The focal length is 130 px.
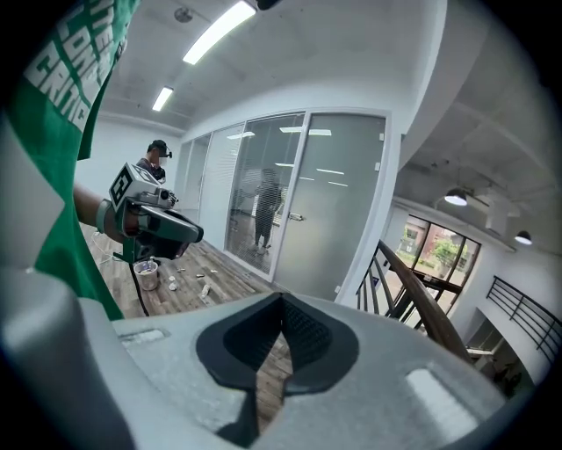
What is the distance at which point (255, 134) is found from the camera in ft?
5.878

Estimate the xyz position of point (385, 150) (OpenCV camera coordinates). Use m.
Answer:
(1.012, -0.730, 0.998)

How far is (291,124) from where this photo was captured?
1.496 metres

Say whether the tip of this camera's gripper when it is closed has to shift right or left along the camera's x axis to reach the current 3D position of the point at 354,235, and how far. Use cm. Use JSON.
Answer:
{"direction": "right", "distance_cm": 76.2}

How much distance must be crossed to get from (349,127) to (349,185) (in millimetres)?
667

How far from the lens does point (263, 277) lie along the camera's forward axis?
1.910m

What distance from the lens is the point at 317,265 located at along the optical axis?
1.522 meters

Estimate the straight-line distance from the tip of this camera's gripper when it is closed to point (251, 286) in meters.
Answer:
1.760

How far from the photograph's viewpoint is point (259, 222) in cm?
189.1

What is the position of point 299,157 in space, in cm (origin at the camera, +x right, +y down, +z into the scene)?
(20.3, -81.3, 148.4)

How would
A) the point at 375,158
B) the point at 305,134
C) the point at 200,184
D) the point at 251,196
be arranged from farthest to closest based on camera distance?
the point at 200,184, the point at 251,196, the point at 305,134, the point at 375,158

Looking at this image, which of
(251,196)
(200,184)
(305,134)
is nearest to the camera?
(305,134)

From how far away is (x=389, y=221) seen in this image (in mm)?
3183

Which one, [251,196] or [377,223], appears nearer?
[377,223]

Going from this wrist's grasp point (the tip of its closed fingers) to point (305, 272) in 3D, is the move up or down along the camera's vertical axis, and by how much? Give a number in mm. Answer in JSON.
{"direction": "down", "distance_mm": 547}

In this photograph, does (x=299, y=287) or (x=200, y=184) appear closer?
(x=299, y=287)

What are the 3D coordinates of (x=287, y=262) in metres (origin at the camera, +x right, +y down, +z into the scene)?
(0.074, 0.492, 1.734)

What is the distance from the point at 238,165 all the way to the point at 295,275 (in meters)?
1.899

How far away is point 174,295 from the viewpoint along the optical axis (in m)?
1.113

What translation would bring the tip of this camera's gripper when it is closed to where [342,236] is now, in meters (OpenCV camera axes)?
(0.659, 0.069, 1.242)

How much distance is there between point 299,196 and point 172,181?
464.0 centimetres

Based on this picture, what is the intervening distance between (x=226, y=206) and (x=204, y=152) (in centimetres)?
163.1

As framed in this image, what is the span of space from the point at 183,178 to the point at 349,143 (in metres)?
4.217

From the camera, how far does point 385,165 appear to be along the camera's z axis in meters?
1.023

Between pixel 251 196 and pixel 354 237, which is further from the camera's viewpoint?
pixel 251 196

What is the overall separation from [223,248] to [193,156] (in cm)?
263.1

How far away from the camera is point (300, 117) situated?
141.8cm
